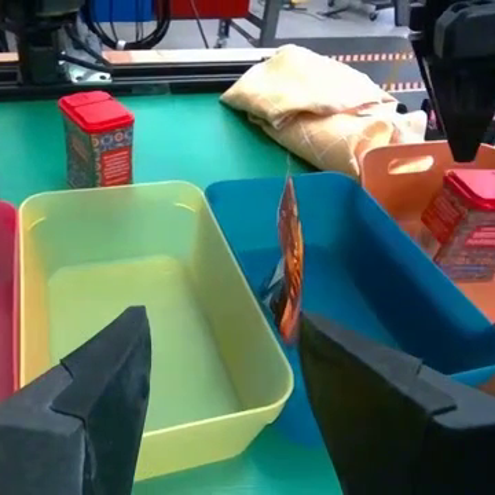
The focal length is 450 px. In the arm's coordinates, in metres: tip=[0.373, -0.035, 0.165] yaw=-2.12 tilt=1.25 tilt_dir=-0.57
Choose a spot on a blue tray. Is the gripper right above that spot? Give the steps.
Blue tray: at (387, 316)
Going straight down, the gripper lands: below the image
Error right in the image ≈ 0.147 m
Error up in the image ≈ 0.152 m
Image right, in the arm's axes = (cos(yaw), sin(yaw)) = (cos(-2.12), sin(-2.12)) = (-0.522, -0.853)
Image up, in the arm's axes = (-sin(yaw), cos(yaw)) = (0.853, -0.522)
Move = error right × image right + error up × image up = 0.147 × (-0.522, -0.853) + 0.152 × (0.853, -0.522) = (0.053, -0.205) m
Target = tip + move = (0.373, -0.035) + (0.053, -0.205) = (0.426, -0.240) m
Distance to move = √(0.053² + (-0.205)²) = 0.212 m
Lined up (within 0.02 m)? 0.212 ≥ 0.02, so no
